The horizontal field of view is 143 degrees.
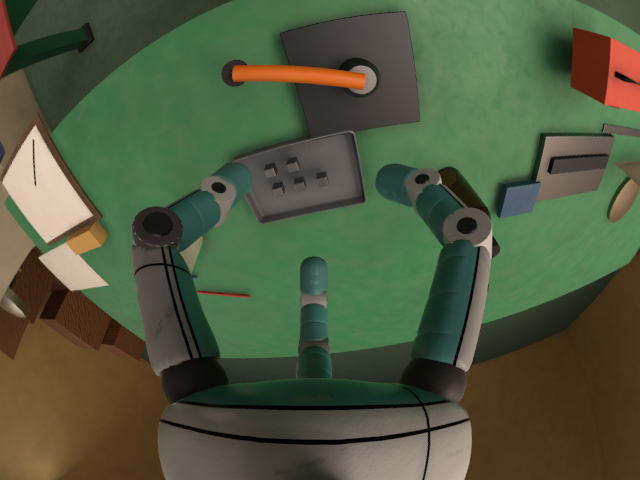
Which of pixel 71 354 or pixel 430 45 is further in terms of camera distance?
pixel 71 354

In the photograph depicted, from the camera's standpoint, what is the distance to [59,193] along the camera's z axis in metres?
0.422

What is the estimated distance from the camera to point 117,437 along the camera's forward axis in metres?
2.785

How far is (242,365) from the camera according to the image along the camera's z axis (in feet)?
12.622

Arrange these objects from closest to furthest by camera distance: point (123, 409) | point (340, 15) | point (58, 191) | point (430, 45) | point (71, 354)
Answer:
point (340, 15) < point (430, 45) < point (58, 191) < point (71, 354) < point (123, 409)

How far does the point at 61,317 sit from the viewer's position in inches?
78.66

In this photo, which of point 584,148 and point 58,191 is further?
point 58,191

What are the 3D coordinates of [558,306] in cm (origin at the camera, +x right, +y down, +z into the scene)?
(420.8, 117.3, 300.5)

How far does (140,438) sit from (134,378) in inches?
55.39

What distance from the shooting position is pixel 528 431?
3068 mm

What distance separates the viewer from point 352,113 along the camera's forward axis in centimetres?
35.5

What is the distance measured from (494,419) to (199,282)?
20.616 feet

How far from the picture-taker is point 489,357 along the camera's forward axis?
444.6 cm

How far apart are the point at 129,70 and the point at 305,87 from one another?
12.52 inches

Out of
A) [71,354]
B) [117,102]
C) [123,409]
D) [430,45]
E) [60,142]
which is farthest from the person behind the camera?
[123,409]

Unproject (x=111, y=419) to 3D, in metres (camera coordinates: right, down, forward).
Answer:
(-4.039, 3.477, 2.876)

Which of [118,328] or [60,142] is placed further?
[118,328]

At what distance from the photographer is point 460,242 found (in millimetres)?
61

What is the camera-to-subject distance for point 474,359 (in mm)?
4337

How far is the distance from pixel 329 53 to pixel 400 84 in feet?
0.373

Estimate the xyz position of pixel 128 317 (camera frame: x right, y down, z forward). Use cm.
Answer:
(-88.8, 35.9, 91.6)

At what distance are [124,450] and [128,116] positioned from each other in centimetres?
619.3

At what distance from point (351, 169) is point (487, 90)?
29.7 cm
